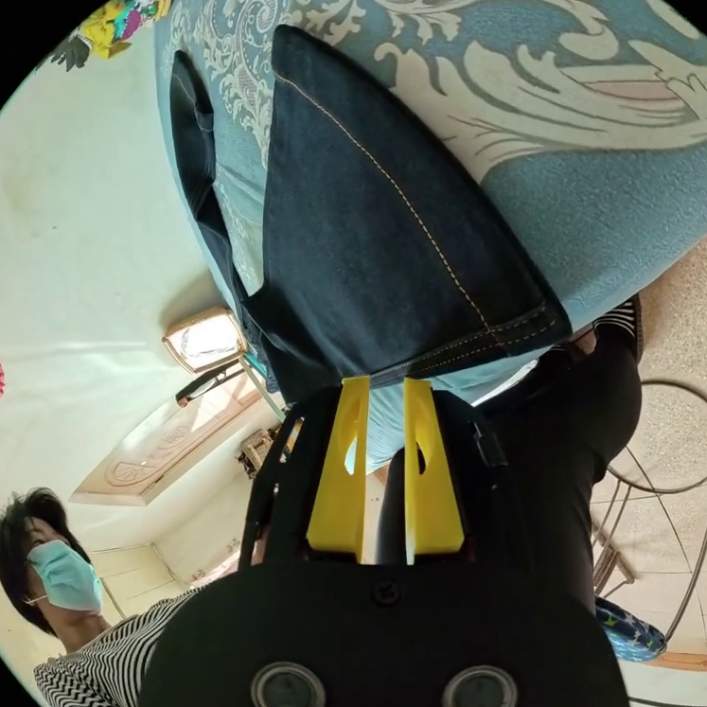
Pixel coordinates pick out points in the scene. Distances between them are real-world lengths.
- est. distance the point at (267, 299) to the point at (397, 281): 32.4 cm.
- the point at (576, 293) camera distance: 8.0 cm.
- farthest of the point at (277, 305) and the point at (226, 490): The point at (226, 490).
- the point at (374, 263) vs the point at (363, 167) farther: The point at (374, 263).
- the point at (267, 299) distance from viewpoint: 42.0 cm.
- depth at the point at (397, 281): 14.5 cm.
- the point at (226, 490) / the point at (363, 167) distance: 431.1 cm.
